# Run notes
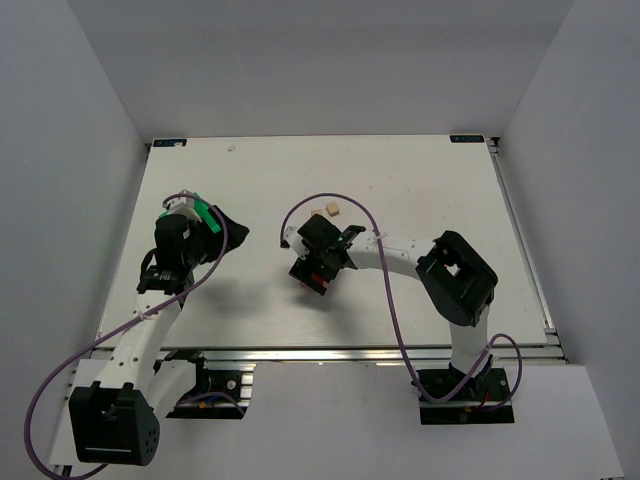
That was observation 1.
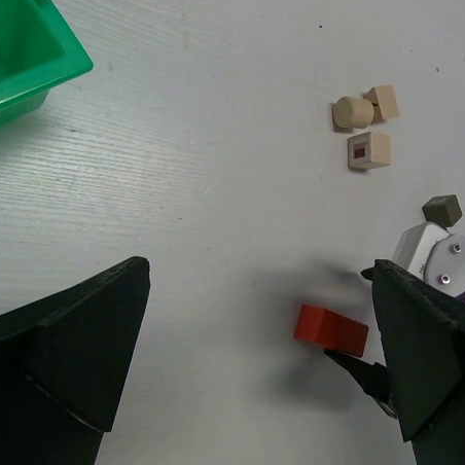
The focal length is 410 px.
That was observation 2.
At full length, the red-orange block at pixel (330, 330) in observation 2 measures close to 0.064m.
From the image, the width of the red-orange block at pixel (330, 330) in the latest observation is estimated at 0.030m.
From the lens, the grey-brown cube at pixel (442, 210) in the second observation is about 0.455m away.
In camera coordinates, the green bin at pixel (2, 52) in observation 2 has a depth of 0.233m.
